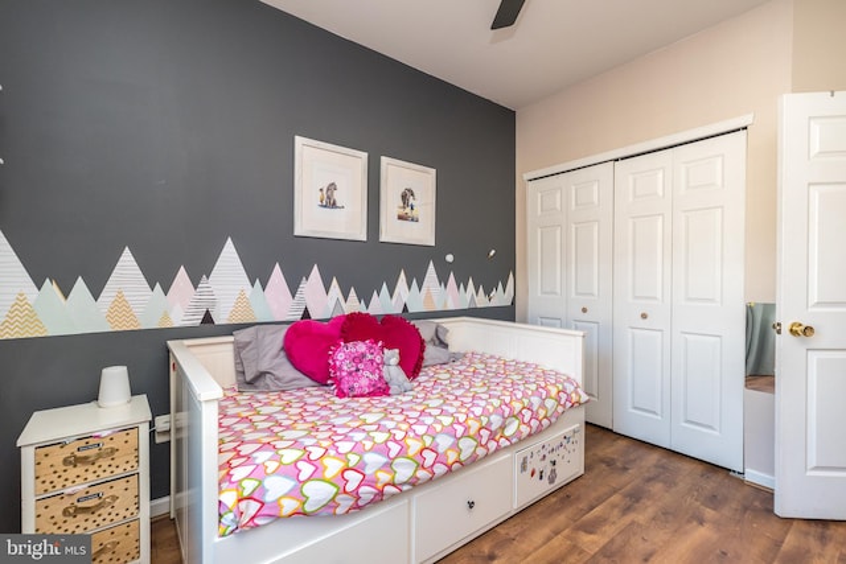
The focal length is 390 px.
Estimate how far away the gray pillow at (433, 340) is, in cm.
252.7
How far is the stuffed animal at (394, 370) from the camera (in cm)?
183.8
